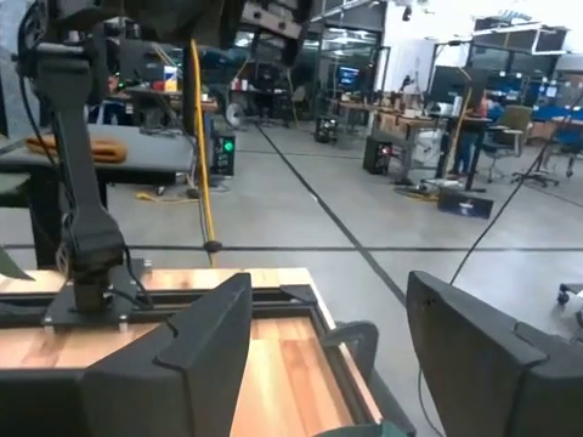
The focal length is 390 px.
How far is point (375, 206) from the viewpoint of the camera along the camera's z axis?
13.437 ft

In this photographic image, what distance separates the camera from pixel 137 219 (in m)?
3.22

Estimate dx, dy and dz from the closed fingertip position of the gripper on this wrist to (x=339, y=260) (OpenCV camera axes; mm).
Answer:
(340, 287, 2765)

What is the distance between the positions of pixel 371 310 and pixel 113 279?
185.5 centimetres

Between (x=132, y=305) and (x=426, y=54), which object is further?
(x=426, y=54)

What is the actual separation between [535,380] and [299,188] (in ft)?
14.48

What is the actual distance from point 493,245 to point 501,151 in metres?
2.62

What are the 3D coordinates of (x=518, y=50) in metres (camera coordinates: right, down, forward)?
(3.093, -2.295, 5.305)

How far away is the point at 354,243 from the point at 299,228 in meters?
0.49

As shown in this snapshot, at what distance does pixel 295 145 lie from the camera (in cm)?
680.1

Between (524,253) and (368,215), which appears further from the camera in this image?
(368,215)

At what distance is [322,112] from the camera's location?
677.0 cm

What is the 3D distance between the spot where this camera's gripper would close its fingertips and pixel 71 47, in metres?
0.57

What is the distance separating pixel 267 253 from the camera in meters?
2.87

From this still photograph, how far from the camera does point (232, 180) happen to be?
4515mm

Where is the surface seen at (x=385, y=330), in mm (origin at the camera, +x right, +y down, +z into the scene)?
(512, 610, 2124)

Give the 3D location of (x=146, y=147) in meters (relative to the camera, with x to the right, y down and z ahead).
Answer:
(-0.447, -0.219, 1.214)

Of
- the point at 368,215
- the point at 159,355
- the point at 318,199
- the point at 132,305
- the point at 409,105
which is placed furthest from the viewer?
the point at 409,105

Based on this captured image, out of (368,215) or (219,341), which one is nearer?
(219,341)

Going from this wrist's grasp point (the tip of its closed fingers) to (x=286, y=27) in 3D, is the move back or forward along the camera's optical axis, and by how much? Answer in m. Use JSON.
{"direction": "forward", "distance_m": 0.193}

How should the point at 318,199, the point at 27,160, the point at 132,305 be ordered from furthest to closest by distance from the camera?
the point at 318,199, the point at 27,160, the point at 132,305

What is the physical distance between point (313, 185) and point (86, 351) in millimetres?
4187

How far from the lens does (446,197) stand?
424.6cm

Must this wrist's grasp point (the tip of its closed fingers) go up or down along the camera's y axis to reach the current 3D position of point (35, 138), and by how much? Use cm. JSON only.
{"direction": "up", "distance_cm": 22.6}

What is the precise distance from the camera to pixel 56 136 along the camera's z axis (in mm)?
554

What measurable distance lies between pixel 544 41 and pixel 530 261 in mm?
3797

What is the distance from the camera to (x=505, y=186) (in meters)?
5.14
